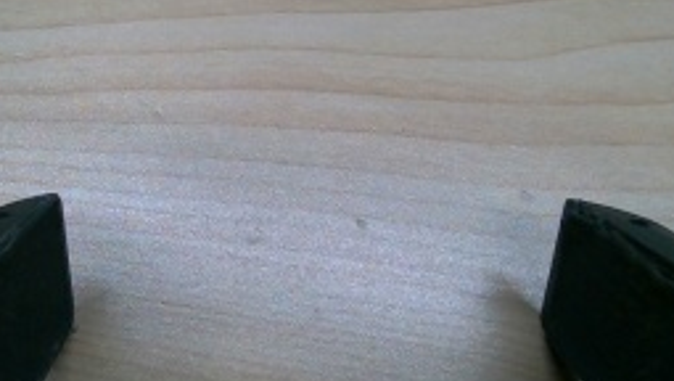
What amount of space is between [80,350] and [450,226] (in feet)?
0.234

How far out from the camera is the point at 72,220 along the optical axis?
104mm

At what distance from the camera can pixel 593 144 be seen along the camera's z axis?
5.00 inches

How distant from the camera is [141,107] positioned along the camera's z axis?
11.7cm

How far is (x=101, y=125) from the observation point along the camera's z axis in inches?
4.49

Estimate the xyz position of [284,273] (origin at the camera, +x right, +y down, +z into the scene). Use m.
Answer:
(-0.010, 0.015, 0.104)

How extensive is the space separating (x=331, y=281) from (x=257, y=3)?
0.228 feet

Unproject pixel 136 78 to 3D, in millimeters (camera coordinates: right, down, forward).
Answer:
(-44, -24, 121)

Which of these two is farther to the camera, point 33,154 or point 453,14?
point 453,14

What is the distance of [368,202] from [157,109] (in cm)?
4.8

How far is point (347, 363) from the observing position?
0.322 feet

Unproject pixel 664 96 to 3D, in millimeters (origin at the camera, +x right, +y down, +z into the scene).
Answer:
(70, -20, 135)

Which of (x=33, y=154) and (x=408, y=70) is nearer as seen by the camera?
(x=33, y=154)

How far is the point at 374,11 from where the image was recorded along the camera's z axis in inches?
5.41

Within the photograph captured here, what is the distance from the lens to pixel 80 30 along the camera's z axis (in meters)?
0.125

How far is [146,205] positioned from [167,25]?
46mm

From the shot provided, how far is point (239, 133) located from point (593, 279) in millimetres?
69

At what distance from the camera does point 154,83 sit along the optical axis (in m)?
0.121

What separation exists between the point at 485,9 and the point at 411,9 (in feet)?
0.057

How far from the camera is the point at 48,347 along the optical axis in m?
0.076

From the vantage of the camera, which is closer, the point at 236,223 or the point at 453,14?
the point at 236,223
